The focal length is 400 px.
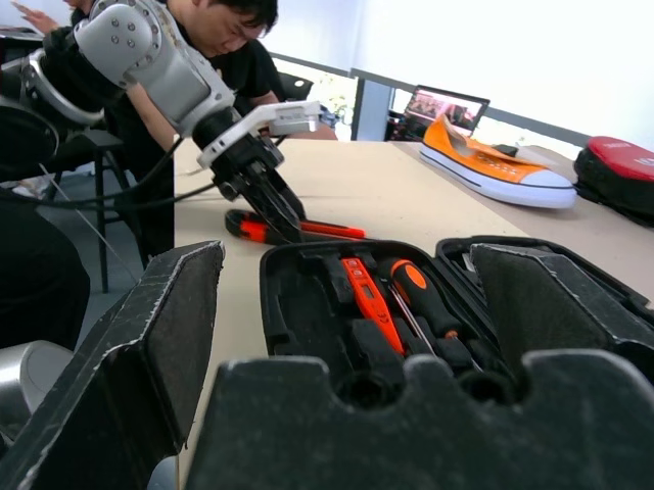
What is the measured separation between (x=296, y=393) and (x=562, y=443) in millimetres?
28

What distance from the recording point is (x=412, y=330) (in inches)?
10.43

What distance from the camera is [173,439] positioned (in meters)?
0.067

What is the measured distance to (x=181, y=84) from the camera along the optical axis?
0.314 meters

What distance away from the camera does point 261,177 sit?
33.9 cm

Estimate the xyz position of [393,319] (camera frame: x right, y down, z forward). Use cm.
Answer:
(4.8, 5.3, 27.2)

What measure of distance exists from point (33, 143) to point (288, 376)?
0.348 metres

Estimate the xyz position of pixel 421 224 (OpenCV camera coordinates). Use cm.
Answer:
(11.2, -1.8, 45.5)

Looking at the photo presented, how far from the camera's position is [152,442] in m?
0.063

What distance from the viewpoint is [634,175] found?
52.6 centimetres

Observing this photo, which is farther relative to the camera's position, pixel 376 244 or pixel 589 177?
pixel 589 177

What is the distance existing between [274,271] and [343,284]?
0.053 metres

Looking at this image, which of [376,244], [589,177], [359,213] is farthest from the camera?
[589,177]

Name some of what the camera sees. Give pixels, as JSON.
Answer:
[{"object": "person", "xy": [221, 60]}]

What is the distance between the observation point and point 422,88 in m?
1.210

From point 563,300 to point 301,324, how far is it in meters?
0.212

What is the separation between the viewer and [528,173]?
55.7 cm

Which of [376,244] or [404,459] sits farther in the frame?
[376,244]
